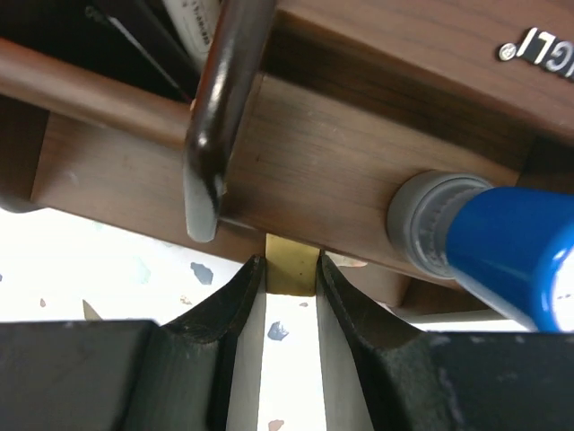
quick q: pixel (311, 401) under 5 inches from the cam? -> No
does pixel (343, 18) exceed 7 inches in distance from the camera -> No
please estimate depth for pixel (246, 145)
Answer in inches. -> 4.3
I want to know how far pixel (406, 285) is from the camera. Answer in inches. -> 6.8
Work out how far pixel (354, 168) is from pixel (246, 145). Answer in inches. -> 1.4
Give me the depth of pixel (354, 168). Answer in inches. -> 4.5
